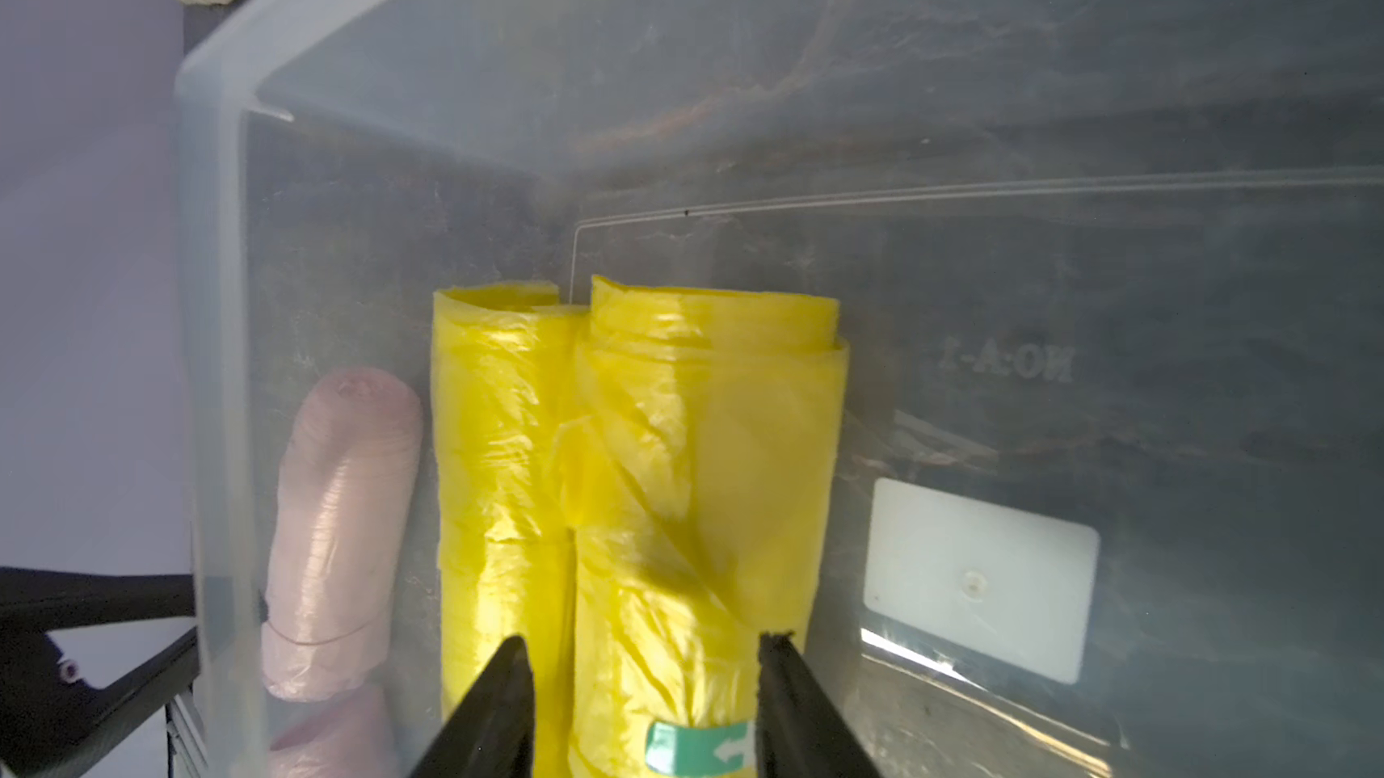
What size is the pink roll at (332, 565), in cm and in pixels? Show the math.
Real size ≈ 13.9 cm
Edges: (311, 701), (364, 368)
Size in the image = √((364 - 311)² + (701 - 368)²) = 337 px
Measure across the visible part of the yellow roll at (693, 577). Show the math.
Real size ≈ 4.7 cm
Edges: (577, 565), (815, 590)
Size in the image = √((815 - 577)² + (590 - 565)²) = 239 px
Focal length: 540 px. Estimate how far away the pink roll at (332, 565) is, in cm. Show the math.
Distance from the camera = focal length × real size / size in the image = 540 × 13.9 / 337 = 22.3 cm
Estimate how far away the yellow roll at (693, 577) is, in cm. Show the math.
Distance from the camera = focal length × real size / size in the image = 540 × 4.7 / 239 = 10.6 cm
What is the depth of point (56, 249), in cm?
39.4
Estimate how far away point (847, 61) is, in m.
0.12
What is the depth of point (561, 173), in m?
0.18
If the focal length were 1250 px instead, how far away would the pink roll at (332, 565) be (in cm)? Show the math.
Distance from the camera = focal length × real size / size in the image = 1250 × 13.9 / 337 = 51.6 cm
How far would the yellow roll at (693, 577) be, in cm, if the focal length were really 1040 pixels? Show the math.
Distance from the camera = focal length × real size / size in the image = 1040 × 4.7 / 239 = 20.5 cm
